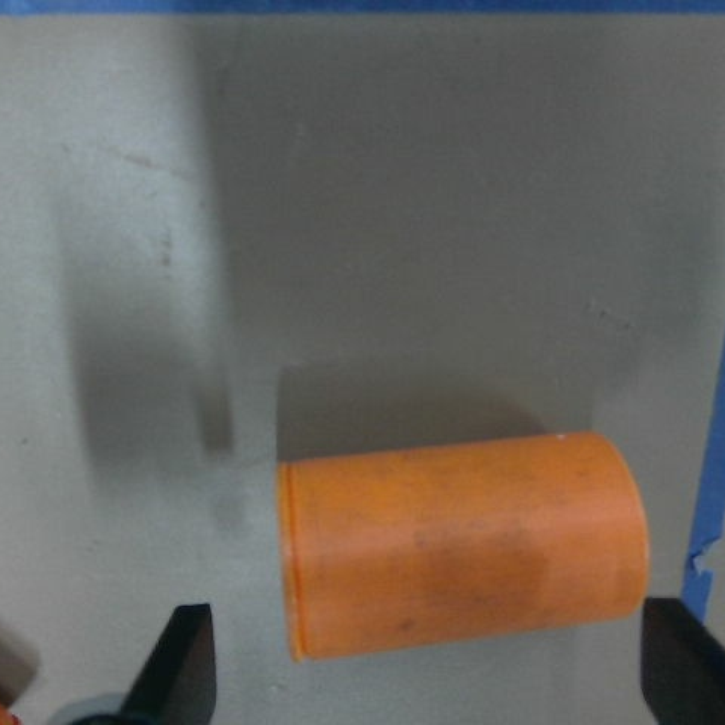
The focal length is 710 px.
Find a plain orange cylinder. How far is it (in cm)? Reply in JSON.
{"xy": [515, 535], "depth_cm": 16.5}
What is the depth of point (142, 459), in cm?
18.2
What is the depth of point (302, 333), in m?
0.175
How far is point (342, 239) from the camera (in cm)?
16.6
